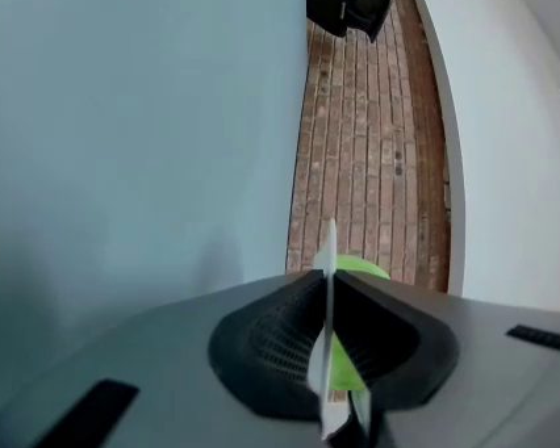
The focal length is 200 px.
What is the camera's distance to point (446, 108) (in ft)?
1.824

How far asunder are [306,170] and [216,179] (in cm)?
58.1

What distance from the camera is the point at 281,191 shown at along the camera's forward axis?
0.559 meters

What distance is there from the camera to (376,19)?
1.334 feet

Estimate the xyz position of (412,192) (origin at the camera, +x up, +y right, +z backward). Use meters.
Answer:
(0.107, 0.522, -0.670)

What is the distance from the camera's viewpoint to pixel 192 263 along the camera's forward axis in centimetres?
17.6

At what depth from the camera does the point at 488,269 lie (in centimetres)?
50.7

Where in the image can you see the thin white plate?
[324, 340]

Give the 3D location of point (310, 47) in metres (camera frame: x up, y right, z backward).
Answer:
(0.844, 0.109, -0.716)

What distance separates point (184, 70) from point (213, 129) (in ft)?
0.208

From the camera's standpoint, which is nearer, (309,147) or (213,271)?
(213,271)

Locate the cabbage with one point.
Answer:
(360, 268)

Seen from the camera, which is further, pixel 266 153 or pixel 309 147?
pixel 309 147

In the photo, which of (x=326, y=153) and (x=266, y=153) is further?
(x=326, y=153)

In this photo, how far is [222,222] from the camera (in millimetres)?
227

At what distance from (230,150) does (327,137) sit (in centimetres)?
61.5

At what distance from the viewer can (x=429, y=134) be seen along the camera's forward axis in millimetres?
645

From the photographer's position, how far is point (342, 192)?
0.713 metres

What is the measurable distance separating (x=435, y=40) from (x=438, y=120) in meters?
0.455
